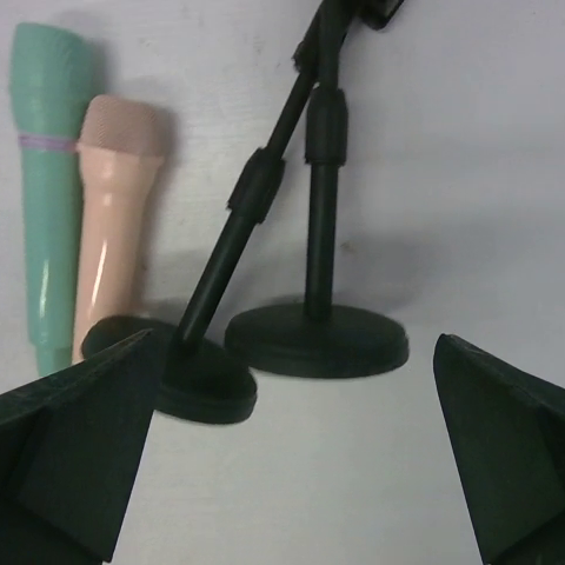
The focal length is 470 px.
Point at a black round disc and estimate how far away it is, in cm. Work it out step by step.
Pixel: (277, 340)
Edges: (225, 337), (407, 346)
Span in pixels = sqrt((407 - 225)**2 + (346 - 337)**2) = 182 px
True span ~ 10.0 cm
Depth = focal length * true span / span in pixels = 470 * 10.0 / 182 = 25.8 cm
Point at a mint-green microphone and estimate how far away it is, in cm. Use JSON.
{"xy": [52, 85], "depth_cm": 26.4}
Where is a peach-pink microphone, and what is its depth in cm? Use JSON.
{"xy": [119, 146], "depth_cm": 26.5}
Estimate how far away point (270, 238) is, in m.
0.32
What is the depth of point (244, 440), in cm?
36.3
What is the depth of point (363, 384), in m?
0.35
